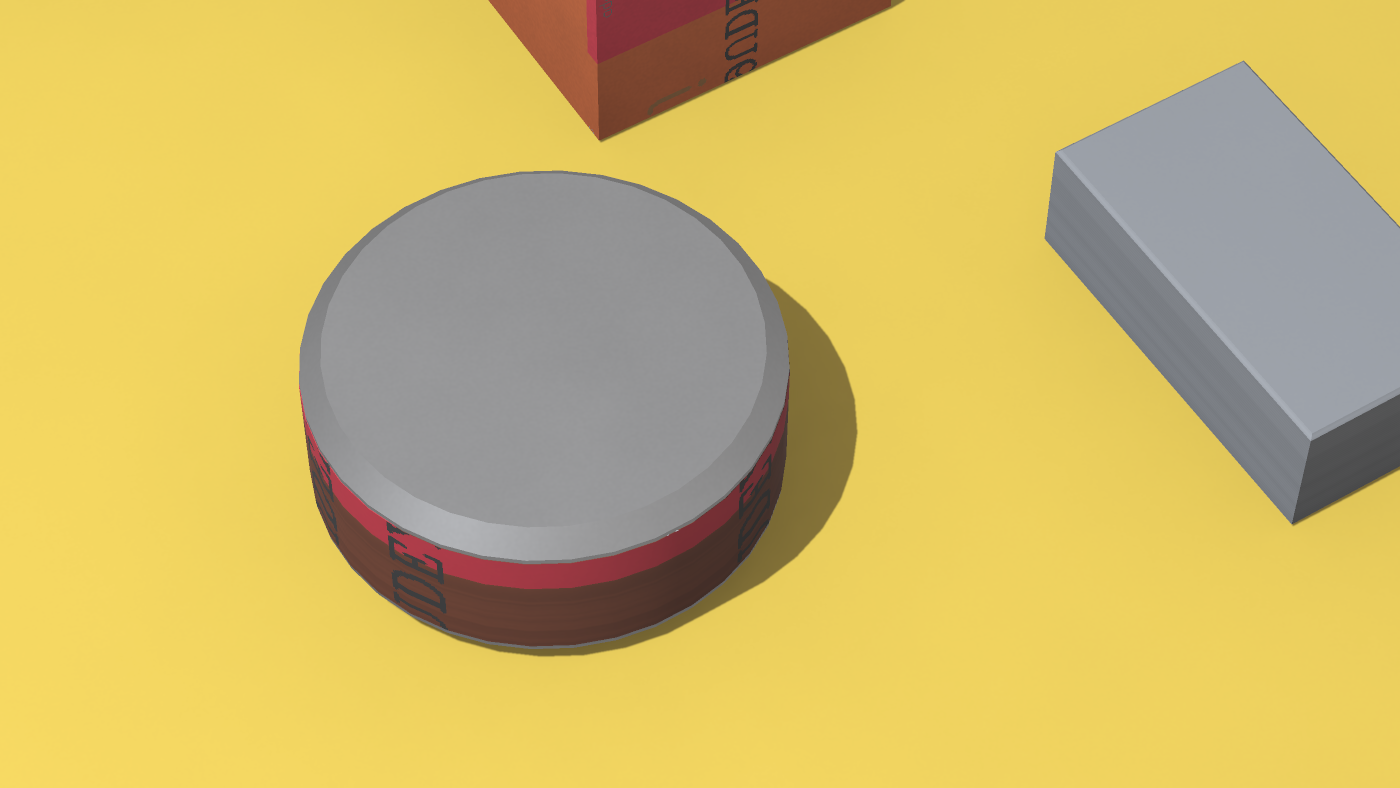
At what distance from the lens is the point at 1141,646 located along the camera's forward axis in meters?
0.662

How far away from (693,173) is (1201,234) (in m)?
0.102

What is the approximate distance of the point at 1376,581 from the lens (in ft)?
2.201

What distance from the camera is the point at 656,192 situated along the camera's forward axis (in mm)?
681

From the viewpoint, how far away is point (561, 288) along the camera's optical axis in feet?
2.179

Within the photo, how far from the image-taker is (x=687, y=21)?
718 mm

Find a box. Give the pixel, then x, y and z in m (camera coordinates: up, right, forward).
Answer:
(1245, 280), at (0.020, 0.097, 0.677)

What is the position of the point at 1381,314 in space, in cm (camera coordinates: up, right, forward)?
(1.4, 12.0, 67.2)

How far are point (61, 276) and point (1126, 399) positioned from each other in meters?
0.199

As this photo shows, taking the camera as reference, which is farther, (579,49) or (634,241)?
(579,49)

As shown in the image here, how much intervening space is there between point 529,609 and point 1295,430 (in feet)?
0.447

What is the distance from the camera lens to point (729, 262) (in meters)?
0.668

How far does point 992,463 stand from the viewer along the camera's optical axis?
686 millimetres

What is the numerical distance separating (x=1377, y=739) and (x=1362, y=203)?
0.100 meters

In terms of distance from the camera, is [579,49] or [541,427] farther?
[579,49]

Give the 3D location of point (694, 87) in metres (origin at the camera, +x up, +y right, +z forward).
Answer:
(0.059, -0.001, 0.734)

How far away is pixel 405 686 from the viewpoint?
65.6cm
